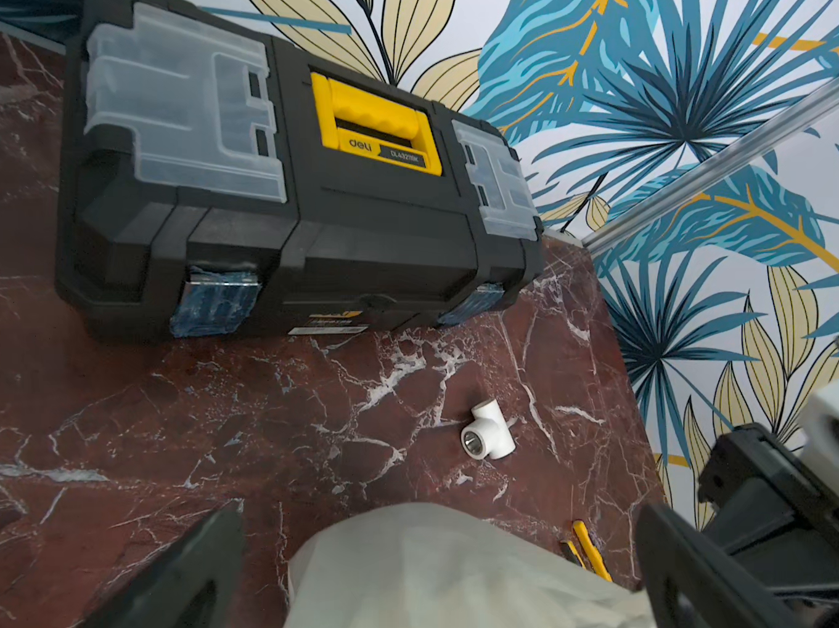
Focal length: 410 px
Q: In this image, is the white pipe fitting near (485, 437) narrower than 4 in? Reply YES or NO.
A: YES
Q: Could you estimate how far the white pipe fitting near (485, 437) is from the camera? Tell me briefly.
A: About 19.2 in.
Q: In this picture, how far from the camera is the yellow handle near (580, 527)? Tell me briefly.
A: Depth: 22.0 in.
